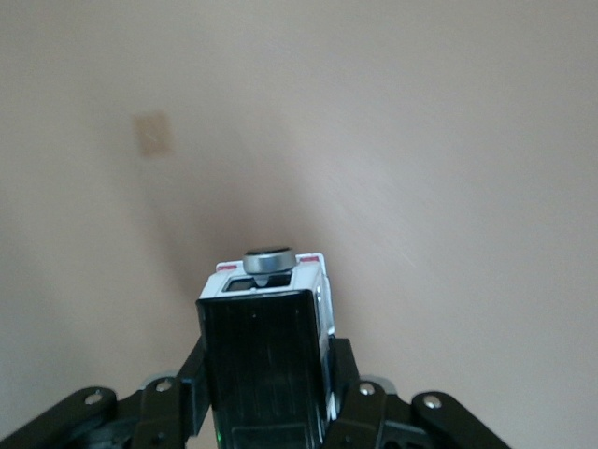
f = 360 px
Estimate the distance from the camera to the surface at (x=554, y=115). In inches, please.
9.3

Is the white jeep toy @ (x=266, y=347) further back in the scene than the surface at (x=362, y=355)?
Nope.

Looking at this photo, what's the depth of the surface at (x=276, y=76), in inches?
9.4

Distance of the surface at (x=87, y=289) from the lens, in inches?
9.8

